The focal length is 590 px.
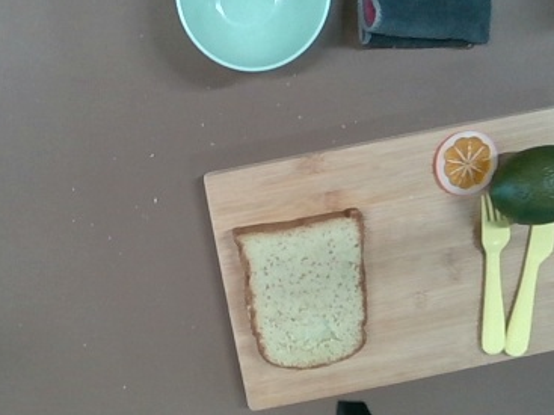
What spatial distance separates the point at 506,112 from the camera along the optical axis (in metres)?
0.553

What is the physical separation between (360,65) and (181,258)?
0.236m

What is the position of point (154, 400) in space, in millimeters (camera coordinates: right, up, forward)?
(-121, -191, 566)

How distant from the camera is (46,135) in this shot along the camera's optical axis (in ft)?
1.618

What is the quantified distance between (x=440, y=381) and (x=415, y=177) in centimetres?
21.4

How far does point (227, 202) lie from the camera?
1.709 feet

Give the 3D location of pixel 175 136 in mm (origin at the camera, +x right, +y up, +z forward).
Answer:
(-90, 63, 512)

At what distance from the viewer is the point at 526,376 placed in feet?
2.031

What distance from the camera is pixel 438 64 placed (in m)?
0.534

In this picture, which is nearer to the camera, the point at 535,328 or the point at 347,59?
the point at 347,59

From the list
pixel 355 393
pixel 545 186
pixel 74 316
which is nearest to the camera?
pixel 545 186

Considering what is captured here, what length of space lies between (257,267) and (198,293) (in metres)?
0.070

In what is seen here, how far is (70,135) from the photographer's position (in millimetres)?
497

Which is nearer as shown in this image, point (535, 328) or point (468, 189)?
point (468, 189)

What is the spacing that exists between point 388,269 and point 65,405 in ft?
1.109

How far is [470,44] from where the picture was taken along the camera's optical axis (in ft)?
1.741

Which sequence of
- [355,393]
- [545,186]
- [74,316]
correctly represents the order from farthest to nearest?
[355,393]
[74,316]
[545,186]

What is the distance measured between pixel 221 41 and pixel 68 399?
0.369m

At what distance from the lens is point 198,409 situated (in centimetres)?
57.6

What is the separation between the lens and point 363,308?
54.6cm

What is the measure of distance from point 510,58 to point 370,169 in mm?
159

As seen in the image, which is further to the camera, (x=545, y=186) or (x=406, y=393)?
(x=406, y=393)

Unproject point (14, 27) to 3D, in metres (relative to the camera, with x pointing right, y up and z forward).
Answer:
(-0.222, 0.152, 0.469)
